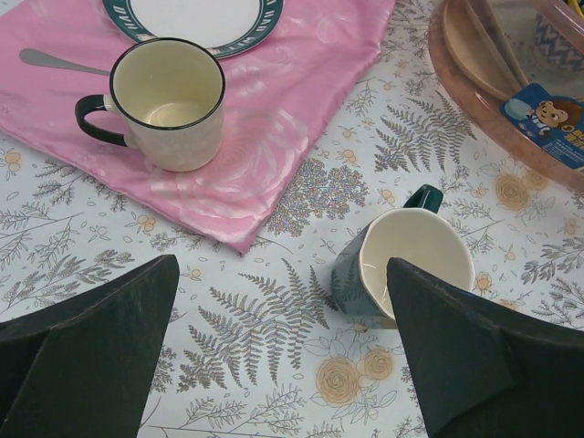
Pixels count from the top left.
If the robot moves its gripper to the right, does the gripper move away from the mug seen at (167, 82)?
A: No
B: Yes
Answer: B: Yes
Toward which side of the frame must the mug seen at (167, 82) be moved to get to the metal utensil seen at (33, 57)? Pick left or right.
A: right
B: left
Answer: B: left
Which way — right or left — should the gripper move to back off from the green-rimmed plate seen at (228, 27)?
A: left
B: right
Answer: B: right
